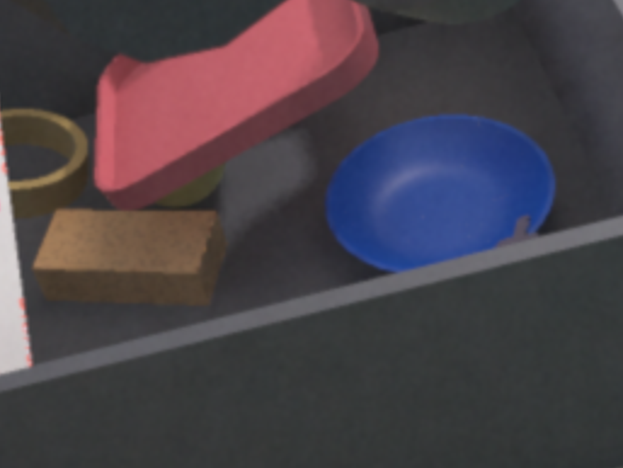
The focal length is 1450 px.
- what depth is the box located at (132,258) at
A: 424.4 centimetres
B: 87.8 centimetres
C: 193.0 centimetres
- B
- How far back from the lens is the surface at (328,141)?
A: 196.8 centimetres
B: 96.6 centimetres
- B
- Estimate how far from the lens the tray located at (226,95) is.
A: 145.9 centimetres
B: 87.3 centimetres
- B
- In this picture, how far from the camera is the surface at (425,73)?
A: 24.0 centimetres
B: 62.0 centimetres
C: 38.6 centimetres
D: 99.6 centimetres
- D
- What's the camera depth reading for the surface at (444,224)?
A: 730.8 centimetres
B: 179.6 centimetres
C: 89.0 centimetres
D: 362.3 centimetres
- C
